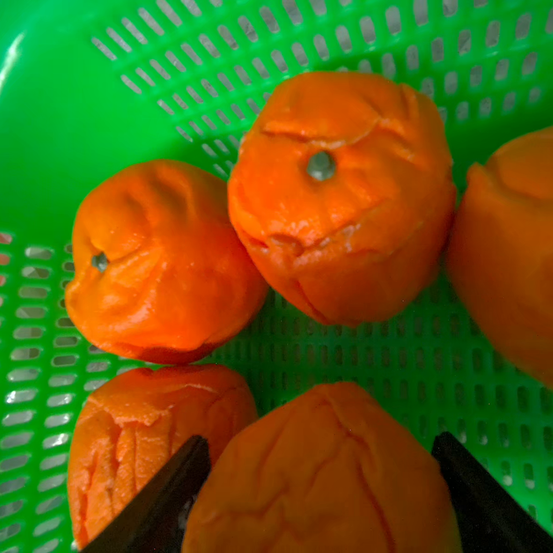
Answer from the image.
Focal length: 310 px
What's the grasp width for the orange at (342, 189) in cm?
I'd put it at 6.0 centimetres.
Which one is closer up, the orange at (342, 189) or the green basket at (87, 87)?
Pretty sure it's the orange.
how far is it the orange at (342, 189) to the green basket at (87, 87)
I need it in cm.
Straight line: 11.1 centimetres.
